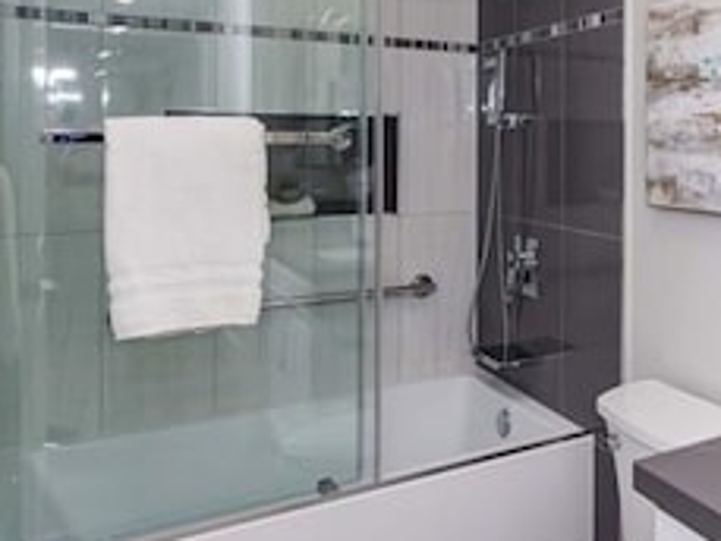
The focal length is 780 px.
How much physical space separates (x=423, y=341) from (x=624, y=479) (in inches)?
45.8

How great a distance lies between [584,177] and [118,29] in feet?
4.07

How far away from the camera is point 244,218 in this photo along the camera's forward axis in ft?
6.59

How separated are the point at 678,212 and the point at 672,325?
28 cm

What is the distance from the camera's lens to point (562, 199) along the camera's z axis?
2291mm

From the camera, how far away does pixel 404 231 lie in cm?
276

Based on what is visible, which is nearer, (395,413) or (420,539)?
(420,539)

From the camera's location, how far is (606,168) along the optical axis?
2.04 metres

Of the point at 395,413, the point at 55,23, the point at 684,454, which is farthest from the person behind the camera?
the point at 395,413

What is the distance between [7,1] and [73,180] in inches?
16.2

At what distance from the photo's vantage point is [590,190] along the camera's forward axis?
212 cm

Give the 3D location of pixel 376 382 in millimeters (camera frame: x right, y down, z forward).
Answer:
(70, 276, 2151)

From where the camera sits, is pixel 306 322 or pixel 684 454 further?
pixel 306 322

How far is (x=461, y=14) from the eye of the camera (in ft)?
8.90

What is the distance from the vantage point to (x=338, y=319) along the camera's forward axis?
7.30 feet

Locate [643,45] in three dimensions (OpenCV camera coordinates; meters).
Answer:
(0.72, -0.57, 1.82)

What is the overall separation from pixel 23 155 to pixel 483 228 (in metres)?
1.43

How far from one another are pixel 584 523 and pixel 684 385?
0.57m

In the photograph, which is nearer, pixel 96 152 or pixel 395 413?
pixel 96 152

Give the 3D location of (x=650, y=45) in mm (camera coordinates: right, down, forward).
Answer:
(715, -552, 1773)

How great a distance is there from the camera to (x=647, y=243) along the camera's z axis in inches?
75.2

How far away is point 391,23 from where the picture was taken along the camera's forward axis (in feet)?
8.67

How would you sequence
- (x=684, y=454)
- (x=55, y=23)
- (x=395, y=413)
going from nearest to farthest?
(x=684, y=454) → (x=55, y=23) → (x=395, y=413)
